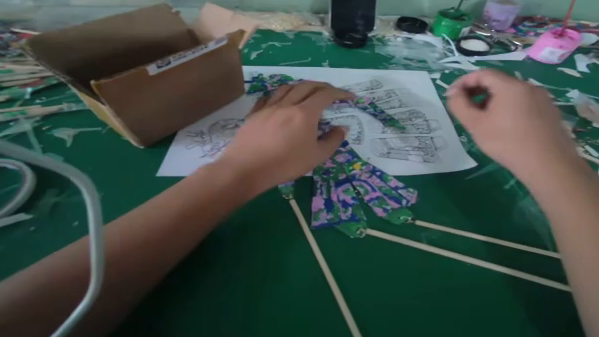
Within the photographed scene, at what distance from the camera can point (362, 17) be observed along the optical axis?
0.448 meters

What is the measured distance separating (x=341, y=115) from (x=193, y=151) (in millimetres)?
161

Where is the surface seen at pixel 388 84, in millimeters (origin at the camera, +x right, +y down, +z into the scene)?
(115, -140, 390)

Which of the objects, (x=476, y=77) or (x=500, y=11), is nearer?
(x=476, y=77)

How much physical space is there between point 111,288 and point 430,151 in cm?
28.3

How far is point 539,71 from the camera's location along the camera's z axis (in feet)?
1.369

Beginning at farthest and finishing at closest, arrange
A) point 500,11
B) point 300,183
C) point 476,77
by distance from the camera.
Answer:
point 500,11, point 300,183, point 476,77

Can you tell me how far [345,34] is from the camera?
17.96 inches

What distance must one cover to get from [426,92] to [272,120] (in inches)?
9.05

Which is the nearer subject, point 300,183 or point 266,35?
point 300,183

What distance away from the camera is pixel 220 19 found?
0.309 meters

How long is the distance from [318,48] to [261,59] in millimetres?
88

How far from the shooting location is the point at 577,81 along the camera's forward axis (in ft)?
1.320

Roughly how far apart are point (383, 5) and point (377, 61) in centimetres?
19.9

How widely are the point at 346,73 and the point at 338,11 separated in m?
0.163

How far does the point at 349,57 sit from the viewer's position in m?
0.429

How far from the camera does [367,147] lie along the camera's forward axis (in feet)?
1.086

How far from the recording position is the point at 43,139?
1.149 ft

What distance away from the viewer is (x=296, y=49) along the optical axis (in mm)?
441

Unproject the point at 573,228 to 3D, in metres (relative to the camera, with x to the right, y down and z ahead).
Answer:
(0.172, 0.050, 0.204)

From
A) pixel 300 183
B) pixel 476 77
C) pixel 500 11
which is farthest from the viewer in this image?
pixel 500 11

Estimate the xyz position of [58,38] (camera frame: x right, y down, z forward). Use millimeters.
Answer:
(-207, -148, 278)

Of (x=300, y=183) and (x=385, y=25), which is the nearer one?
(x=300, y=183)
